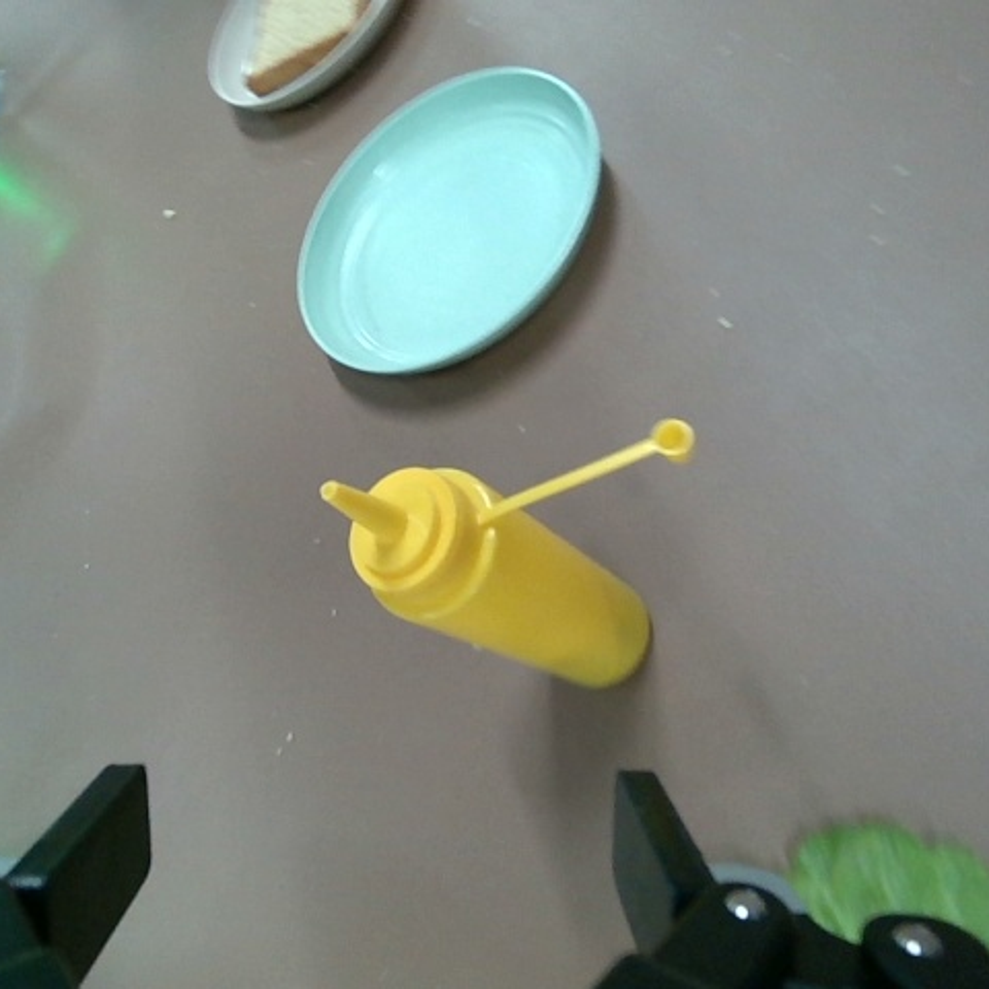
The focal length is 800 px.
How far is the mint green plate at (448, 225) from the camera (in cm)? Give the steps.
True span ≈ 19.6 cm
Edges: (323, 350), (578, 95)
Span in the image = √((578 − 323)² + (350 − 95)²) = 361 px
Distance from the camera = focal length × true span ÷ span in the image = 800 × 19.6 ÷ 361 = 43.4 cm
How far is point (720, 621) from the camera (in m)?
0.317
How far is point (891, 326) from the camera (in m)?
0.320
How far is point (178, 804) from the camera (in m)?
0.436
